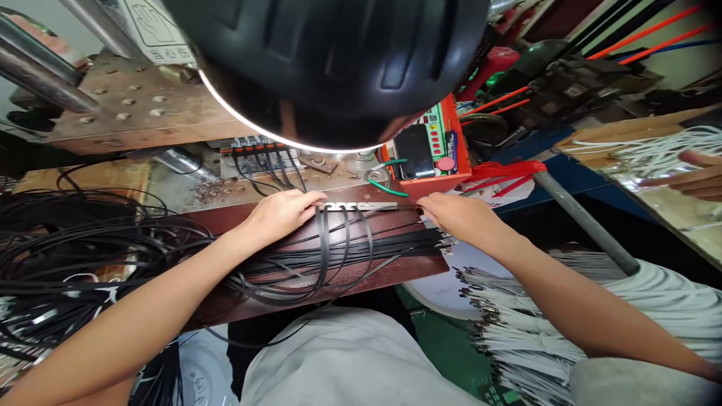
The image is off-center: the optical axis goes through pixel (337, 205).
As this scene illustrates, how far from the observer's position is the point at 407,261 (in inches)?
11.28

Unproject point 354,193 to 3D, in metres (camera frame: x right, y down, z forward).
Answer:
(0.033, -0.030, 0.342)

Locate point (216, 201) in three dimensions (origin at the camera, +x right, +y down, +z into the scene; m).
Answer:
(-0.226, -0.009, 0.329)

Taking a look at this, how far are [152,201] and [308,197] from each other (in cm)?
30.1

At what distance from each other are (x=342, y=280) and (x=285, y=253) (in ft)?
0.345

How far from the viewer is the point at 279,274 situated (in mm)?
273

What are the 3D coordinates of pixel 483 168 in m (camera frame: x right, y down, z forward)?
(0.366, -0.121, 0.444)

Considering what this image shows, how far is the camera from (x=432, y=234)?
0.999 ft

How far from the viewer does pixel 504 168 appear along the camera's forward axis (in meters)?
0.403

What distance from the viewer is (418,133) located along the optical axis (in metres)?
0.400

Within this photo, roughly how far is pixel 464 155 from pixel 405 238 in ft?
1.028

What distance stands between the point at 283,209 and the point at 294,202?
18mm

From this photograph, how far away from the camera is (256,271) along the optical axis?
264mm

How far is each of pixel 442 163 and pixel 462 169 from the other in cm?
6.8

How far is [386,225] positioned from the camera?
315 millimetres

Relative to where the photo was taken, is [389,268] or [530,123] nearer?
[389,268]

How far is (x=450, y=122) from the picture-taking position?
418mm

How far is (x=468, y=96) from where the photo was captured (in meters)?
1.402

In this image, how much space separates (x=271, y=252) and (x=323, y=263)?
12.4 centimetres
